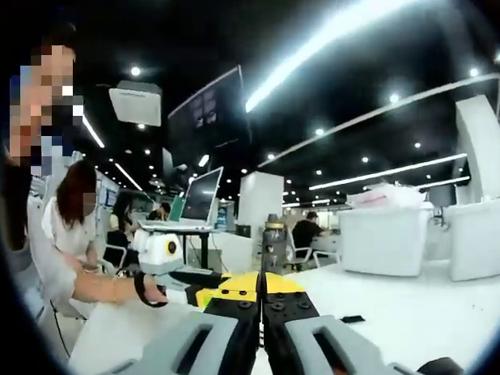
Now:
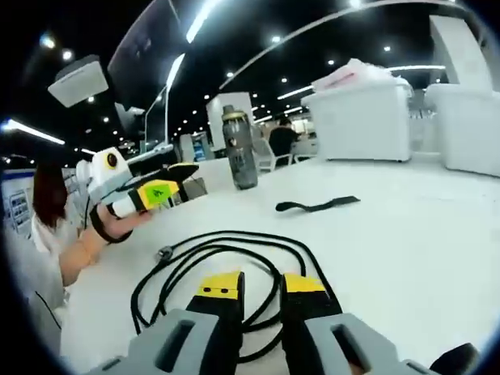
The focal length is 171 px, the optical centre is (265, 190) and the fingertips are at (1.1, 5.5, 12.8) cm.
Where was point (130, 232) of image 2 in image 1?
[165, 303]
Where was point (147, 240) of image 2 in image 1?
[176, 311]
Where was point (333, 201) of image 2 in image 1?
[342, 318]
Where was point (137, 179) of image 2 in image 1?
[188, 269]
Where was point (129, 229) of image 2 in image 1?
[165, 301]
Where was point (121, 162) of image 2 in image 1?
[178, 250]
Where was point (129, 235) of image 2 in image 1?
[163, 305]
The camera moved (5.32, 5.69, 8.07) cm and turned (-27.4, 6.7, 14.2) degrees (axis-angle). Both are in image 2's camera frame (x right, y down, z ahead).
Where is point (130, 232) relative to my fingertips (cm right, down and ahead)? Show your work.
Match in image 1: (165, 303)
Lens distortion: too large to triangulate
Depth by eye ≈ 21.7 cm
Right of the camera ≈ -23.0 cm
Down from the camera ≈ 7.2 cm
From the fingertips = (right, down, depth) - fingertips = (-23.0, 7.2, 21.7) - (1.1, 5.5, 12.8) = (-24.1, 1.7, 8.9) cm
Is that point where the fingertips would close? no
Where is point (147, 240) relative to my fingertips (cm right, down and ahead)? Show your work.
Match in image 1: (176, 311)
Lens distortion: too large to triangulate
Depth by eye ≈ 25.1 cm
Right of the camera ≈ -21.9 cm
Down from the camera ≈ 9.3 cm
From the fingertips = (right, down, depth) - fingertips = (-21.9, 9.3, 25.1) - (1.1, 5.5, 12.8) = (-23.0, 3.8, 12.3) cm
Is that point where the fingertips would close? no
